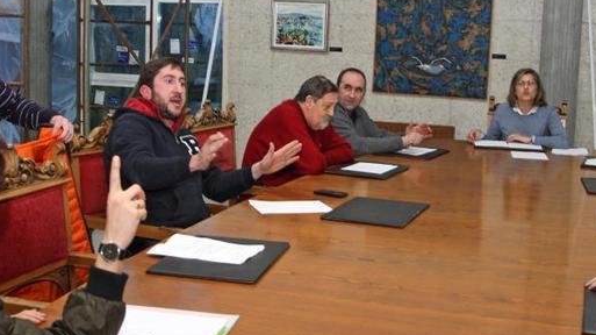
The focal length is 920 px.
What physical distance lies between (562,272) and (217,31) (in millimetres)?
6589

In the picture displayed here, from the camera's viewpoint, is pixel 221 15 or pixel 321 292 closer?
pixel 321 292

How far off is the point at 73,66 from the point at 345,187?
6.00m

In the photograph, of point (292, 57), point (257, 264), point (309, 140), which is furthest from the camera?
point (292, 57)

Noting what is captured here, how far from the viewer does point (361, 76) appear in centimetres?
597

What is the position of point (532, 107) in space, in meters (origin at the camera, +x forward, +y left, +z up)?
(6.55, -1.67, 0.43)

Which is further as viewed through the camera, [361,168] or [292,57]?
[292,57]

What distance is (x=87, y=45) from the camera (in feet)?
22.3

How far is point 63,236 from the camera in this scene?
317 centimetres

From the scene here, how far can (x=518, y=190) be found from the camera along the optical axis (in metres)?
4.32

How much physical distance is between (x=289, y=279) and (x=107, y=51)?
725 cm

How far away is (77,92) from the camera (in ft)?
29.3

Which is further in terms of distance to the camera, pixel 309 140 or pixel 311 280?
pixel 309 140

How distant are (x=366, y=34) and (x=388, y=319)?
627cm

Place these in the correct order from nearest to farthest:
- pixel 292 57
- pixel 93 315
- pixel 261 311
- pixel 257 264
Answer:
pixel 93 315 → pixel 261 311 → pixel 257 264 → pixel 292 57

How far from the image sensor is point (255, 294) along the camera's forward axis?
93.3 inches

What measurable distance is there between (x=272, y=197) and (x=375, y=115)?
463 cm

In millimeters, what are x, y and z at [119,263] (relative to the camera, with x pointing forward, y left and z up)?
(1808, 350, -188)

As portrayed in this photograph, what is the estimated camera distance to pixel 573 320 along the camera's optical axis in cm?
225

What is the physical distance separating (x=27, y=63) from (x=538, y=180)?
399cm

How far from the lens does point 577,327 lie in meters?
2.19

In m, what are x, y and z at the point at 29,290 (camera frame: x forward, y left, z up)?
(3.03, 0.88, -0.40)

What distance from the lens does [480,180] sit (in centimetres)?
455
